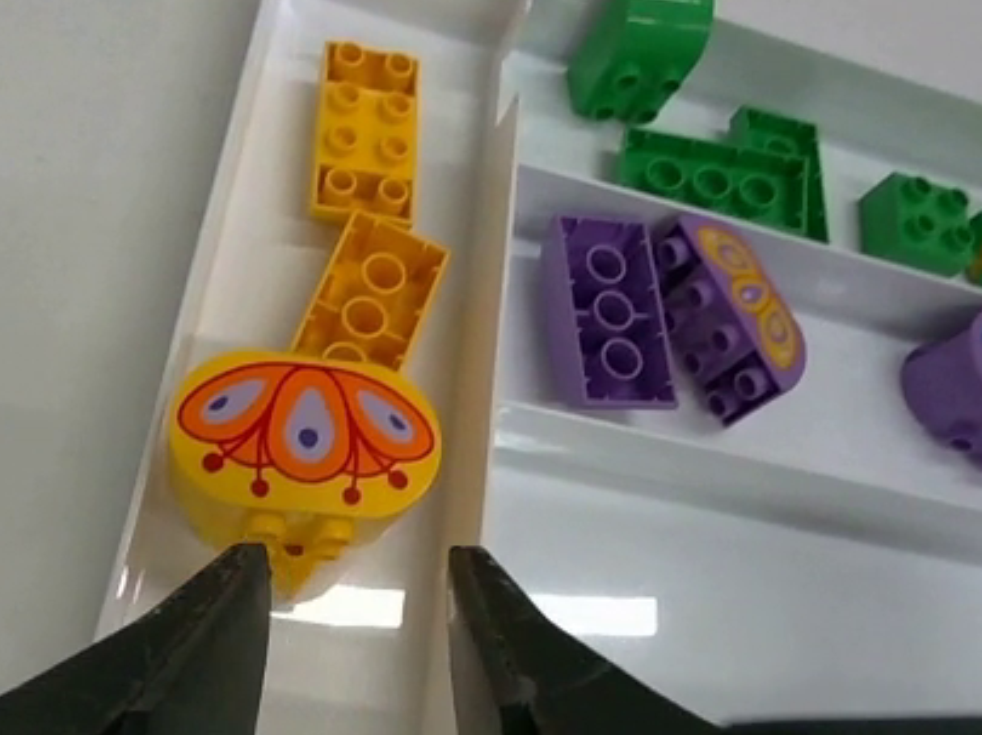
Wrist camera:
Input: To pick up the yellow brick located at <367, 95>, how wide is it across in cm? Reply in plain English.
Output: 3cm wide.
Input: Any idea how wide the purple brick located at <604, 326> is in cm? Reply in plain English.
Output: That'd be about 4cm.
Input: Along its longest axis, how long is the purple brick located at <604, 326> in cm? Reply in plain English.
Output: 6cm end to end.
